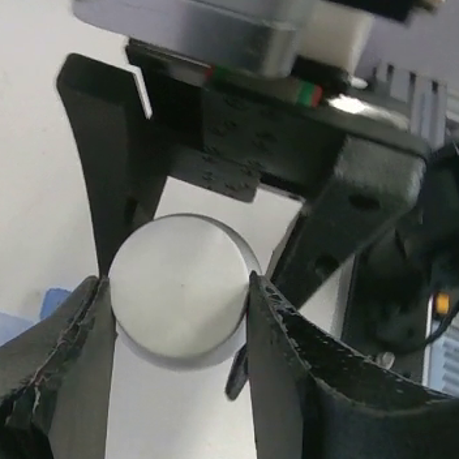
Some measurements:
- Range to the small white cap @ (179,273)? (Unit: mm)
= 143
